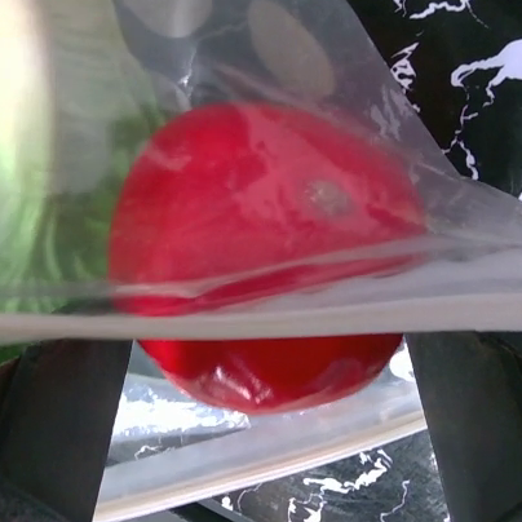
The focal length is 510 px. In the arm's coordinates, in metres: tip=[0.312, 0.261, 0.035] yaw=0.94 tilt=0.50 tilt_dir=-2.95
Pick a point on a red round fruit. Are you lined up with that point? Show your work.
Red round fruit: at (257, 215)
Where the gripper would land: (267, 284)
Gap right in the image ≈ 0.006 m
Gap up in the image ≈ 0.034 m
Image right, in the arm's axes = (cos(yaw), sin(yaw)) = (cos(0.94), sin(0.94)) = (0.590, 0.808)
Image up, in the arm's axes = (-sin(yaw), cos(yaw)) = (-0.808, 0.590)
Move = gap right * image right + gap up * image up = 0.006 * (0.590, 0.808) + 0.034 * (-0.808, 0.590) = (-0.024, 0.025) m
New position = tip + move = (0.312, 0.261) + (-0.024, 0.025) = (0.288, 0.286) m
Distance to move = sqrt((-0.024)^2 + 0.025^2) = 0.035 m
Lined up (within 0.02 m)? 0.035 >= 0.02, so no
